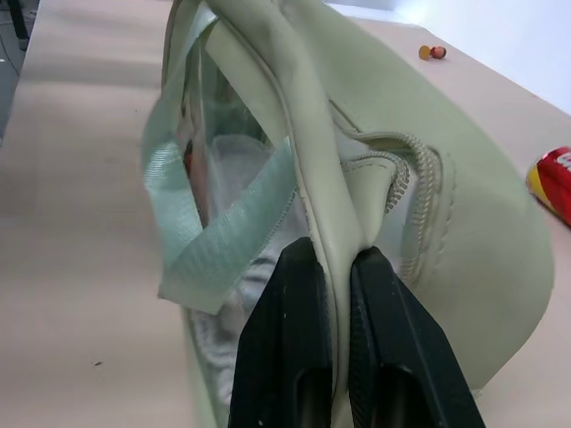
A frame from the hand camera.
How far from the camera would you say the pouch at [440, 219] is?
That's 9.6 centimeters.
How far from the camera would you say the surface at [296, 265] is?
That's 7.5 centimeters.
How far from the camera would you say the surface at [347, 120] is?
That's 12.0 centimeters.
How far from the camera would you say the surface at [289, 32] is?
That's 10.9 centimeters.
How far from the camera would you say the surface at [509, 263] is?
That's 10.6 centimeters.
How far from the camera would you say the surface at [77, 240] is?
That's 24.6 centimeters.
